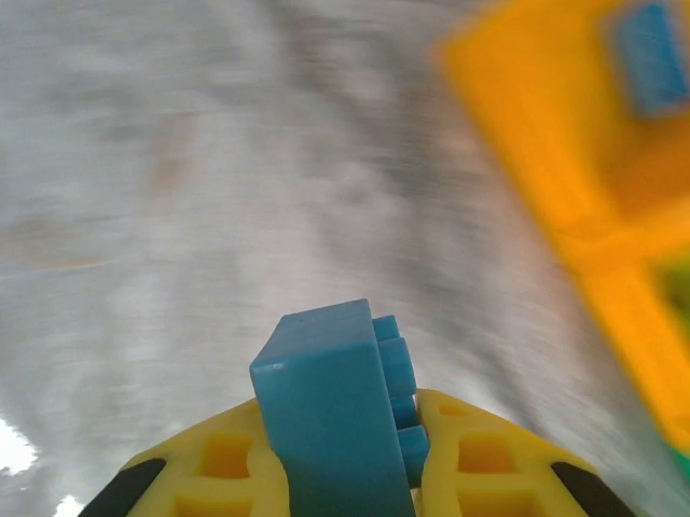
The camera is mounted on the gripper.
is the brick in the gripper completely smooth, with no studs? No, it has studs on one side
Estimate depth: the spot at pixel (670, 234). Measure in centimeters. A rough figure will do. 18 cm.
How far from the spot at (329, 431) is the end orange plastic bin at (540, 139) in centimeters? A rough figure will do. 17 cm.
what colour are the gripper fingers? Yellow, with black parts
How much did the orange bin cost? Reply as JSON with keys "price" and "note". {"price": null, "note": "can't tell the price from the photo"}
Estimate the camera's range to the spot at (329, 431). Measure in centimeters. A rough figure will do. 6 cm.
